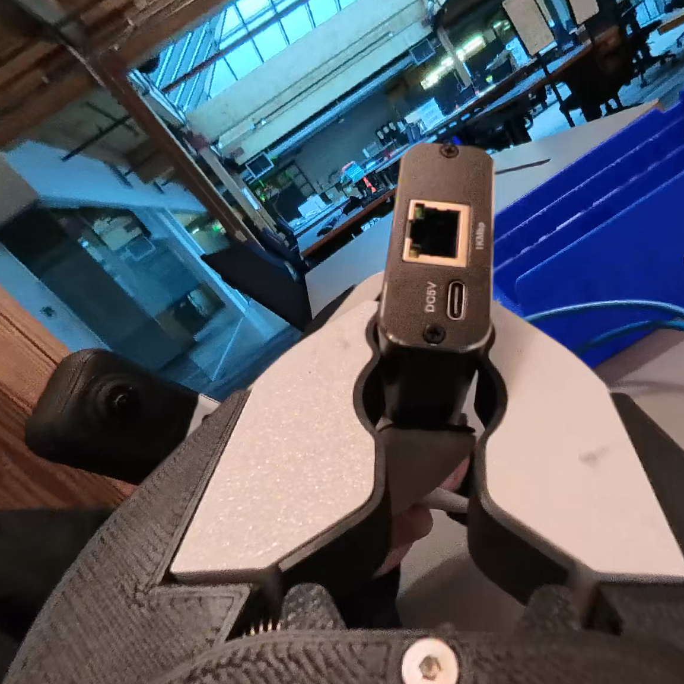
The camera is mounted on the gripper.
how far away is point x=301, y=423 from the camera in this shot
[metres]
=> That's 0.09 metres.
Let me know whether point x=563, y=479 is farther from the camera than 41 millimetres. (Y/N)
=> Y
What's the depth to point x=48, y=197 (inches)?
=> Looks like 211 inches.
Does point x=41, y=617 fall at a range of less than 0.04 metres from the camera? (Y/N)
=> N
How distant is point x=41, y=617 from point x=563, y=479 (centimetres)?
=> ~7 centimetres
